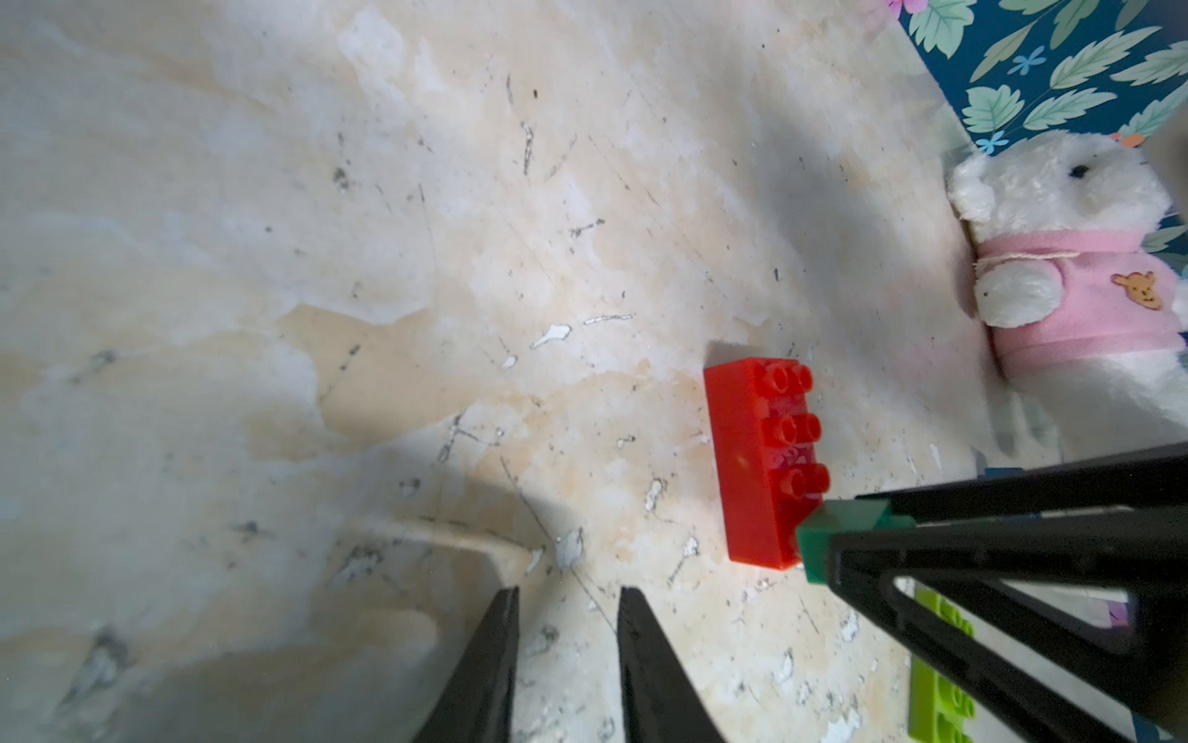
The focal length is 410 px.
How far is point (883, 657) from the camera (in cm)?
18.7
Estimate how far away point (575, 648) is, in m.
0.11
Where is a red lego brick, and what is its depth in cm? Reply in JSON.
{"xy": [773, 481], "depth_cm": 13.1}
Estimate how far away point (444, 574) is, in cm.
9.3
